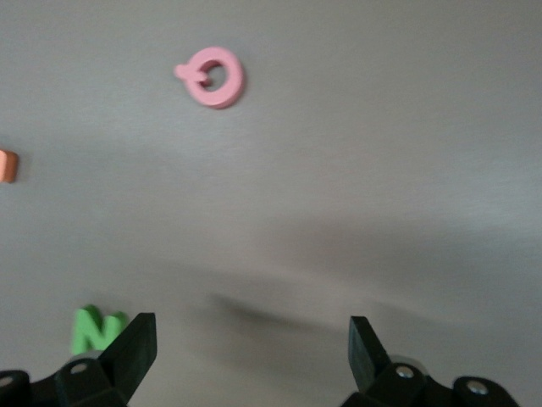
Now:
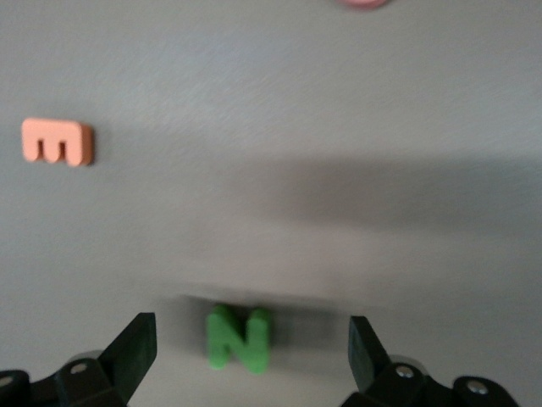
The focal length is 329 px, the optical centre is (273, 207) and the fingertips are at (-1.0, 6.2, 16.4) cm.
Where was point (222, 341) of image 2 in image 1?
[84, 333]
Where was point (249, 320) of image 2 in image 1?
[107, 316]
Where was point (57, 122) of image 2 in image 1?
out of view
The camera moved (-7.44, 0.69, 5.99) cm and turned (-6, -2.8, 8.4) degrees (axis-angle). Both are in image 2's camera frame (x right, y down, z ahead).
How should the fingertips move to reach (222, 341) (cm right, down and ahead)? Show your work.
Match in image 1: (84, 333)
Lens distortion: small
With the camera's turn undone = (84, 333) rotated by (6, 2.8, -8.4) degrees = (128, 316)
Shift in x = 128 − 222 = -94 px
Pixels from centre = 128 − 273 = -145 px
Depth = (focal length × move right − pixels from centre × move ahead) / shift = (329 × (-7.44) − (-145) × 5.99) / (-94) = (-2447.76 − (-868.55)) / (-94) = -1579.21 / (-94) = 16.8 cm
Right of the camera = (x − centre x) × depth / focal length = (222 − 273) × 16.8 / 329 = -2.6 cm
Down from the camera = (y − centre y) × depth / focal length = (341 − 207) × 16.8 / 329 = 6.8 cm
From the fingertips = (right, down, depth) − fingertips = (-2.6, 6.8, 16.8) − (-1.0, 6.2, 16.4) = (-1.6, 0.6, 0.4) cm
Between the fingers? yes
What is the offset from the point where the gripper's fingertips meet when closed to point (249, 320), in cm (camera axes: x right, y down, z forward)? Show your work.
Match in image 1: (107, 316)
Lens distortion: small
With the camera's turn undone = (107, 316) rotated by (6, 2.8, -8.4) degrees = (146, 298)
Shift in x = 146 − 249 = -103 px
Pixels from centre = 146 − 273 = -127 px
Depth = (focal length × move right − pixels from centre × move ahead) / shift = (329 × (-7.44) − (-127) × 5.99) / (-103) = (-2447.76 − (-760.73)) / (-103) = -1687.03 / (-103) = 16.4 cm
Right of the camera = (x − centre x) × depth / focal length = (249 − 273) × 16.4 / 329 = -1.2 cm
Down from the camera = (y − centre y) × depth / focal length = (320 − 207) × 16.4 / 329 = 5.6 cm
From the fingertips = (right, down, depth) − fingertips = (-1.2, 5.6, 16.4) − (-1.0, 6.2, 16.4) = (-0.2, -0.6, 0.0) cm
Between the fingers? yes
